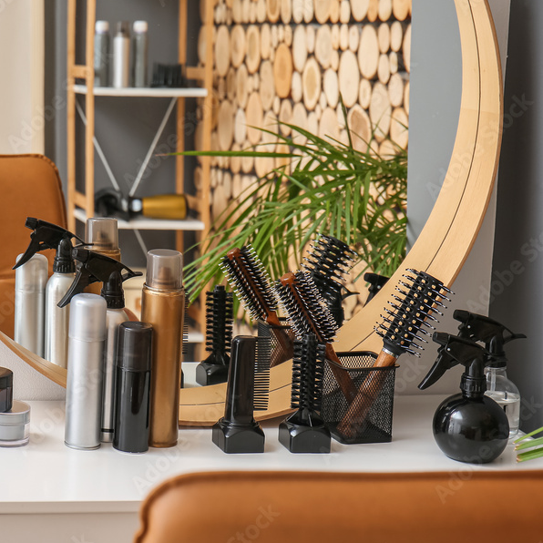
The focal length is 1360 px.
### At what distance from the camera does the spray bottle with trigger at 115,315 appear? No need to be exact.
164 cm

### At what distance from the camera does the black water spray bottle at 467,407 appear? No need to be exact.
163 cm

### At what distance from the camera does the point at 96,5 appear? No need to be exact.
168 cm

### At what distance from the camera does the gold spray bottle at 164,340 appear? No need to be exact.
164 cm

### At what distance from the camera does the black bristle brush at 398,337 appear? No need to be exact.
174 cm

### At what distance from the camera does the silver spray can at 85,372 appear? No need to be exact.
162 cm

